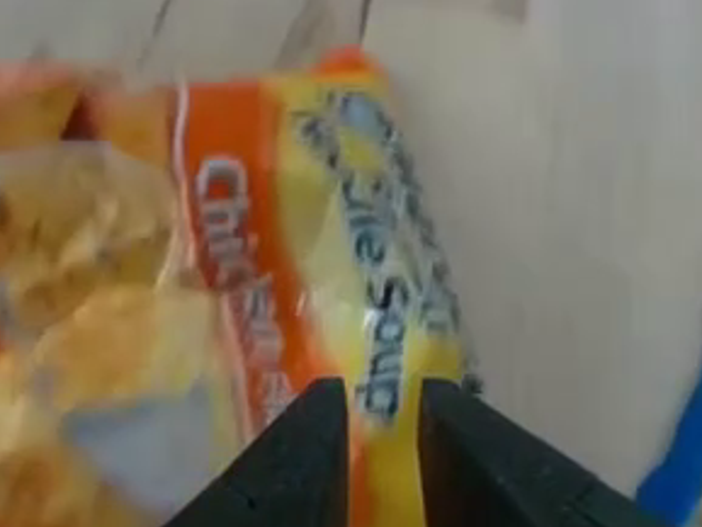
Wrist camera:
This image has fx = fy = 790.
The spot at pixel x=59, y=115 vs the spot at pixel x=686, y=163, which is nearer the lens?
Answer:
The spot at pixel x=59, y=115.
So how far away from us is the spot at pixel x=402, y=365 in this picture? (in centimetres)
Answer:
13.8 centimetres.
So how far away from us is the spot at pixel x=661, y=32 in this picture? (in centimetres)
Answer:
22.3 centimetres.
Where along the depth axis is the spot at pixel x=144, y=421, counting from the camera? (in centimetres)
Answer:
12.5 centimetres.
Give me the depth of the spot at pixel x=161, y=360. (in centimetres)
Answer:
13.1 centimetres.
